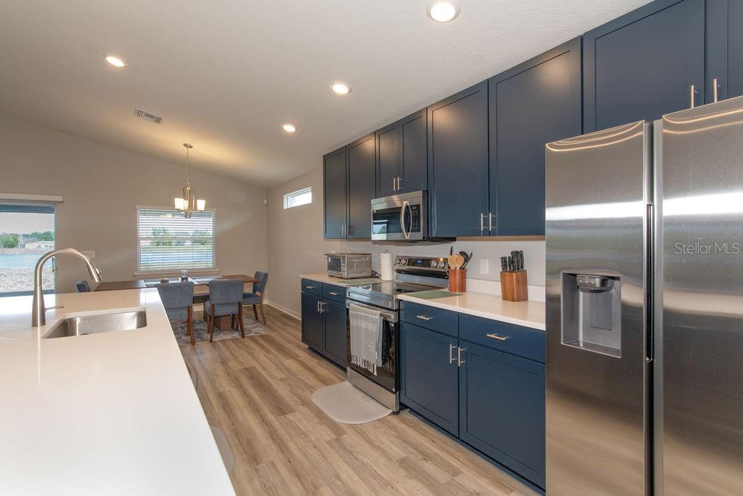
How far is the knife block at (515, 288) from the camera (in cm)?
247.1
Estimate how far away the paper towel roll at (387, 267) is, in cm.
370.4
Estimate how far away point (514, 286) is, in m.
2.409
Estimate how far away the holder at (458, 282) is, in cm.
298.2
